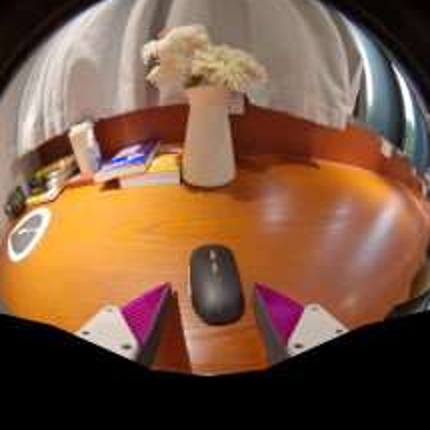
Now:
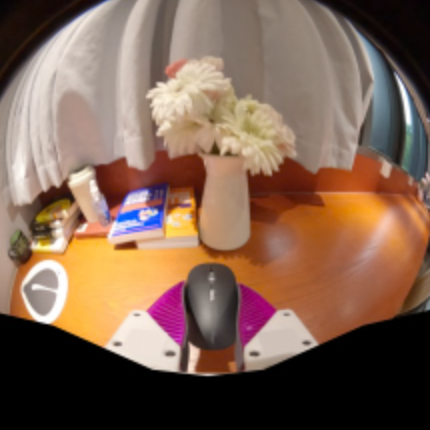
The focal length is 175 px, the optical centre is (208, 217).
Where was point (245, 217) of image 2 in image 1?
[227, 152]
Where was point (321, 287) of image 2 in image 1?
[315, 229]
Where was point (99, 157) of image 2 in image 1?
[99, 112]
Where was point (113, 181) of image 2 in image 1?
[109, 137]
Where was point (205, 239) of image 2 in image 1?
[186, 176]
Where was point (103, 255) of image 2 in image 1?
[88, 196]
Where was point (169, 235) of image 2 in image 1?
[150, 171]
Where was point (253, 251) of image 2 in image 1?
[236, 190]
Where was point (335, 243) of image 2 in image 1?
[330, 196]
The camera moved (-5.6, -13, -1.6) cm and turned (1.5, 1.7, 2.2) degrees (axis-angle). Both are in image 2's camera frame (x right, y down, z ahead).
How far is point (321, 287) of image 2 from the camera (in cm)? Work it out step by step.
Match in image 1: (315, 229)
Lens distortion: too large to triangulate
Depth ≈ 30.1 cm
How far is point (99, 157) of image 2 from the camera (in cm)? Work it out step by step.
Match in image 1: (99, 112)
Lens distortion: too large to triangulate
Depth ≈ 38.5 cm
